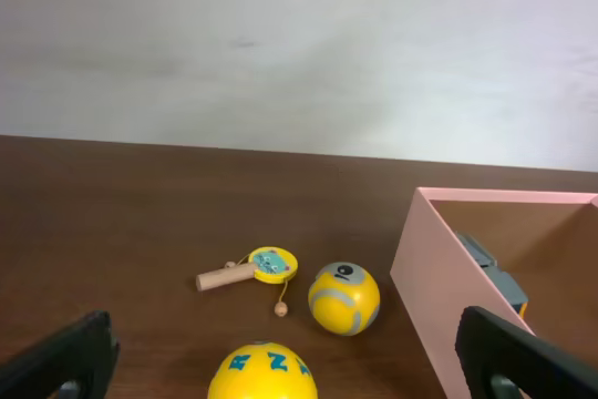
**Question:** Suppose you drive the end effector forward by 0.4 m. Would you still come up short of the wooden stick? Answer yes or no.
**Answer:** No.

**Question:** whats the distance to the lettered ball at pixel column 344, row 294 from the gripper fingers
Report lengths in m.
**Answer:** 0.186

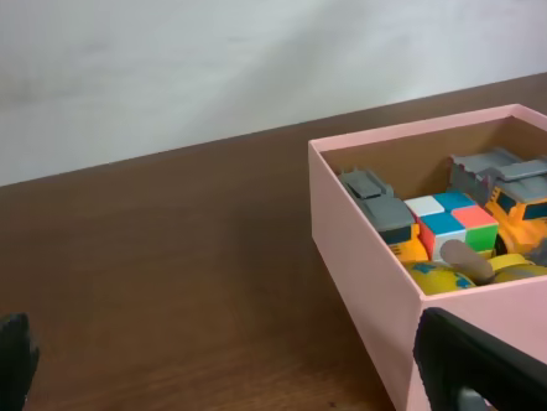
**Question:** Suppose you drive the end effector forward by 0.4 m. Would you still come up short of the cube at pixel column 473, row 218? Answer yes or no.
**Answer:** No.

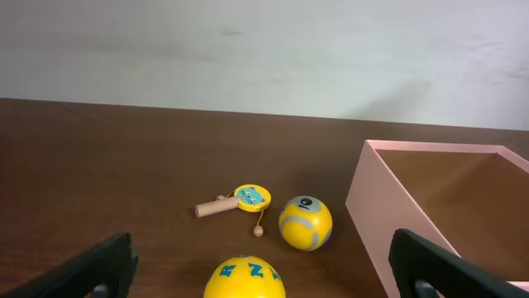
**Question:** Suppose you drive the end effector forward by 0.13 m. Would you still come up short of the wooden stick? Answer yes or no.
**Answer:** Yes.

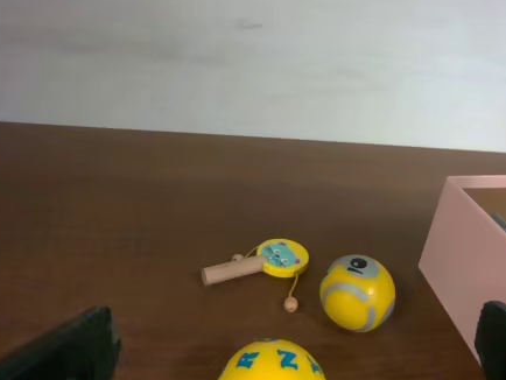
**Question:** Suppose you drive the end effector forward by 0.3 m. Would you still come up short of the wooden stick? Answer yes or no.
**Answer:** No.

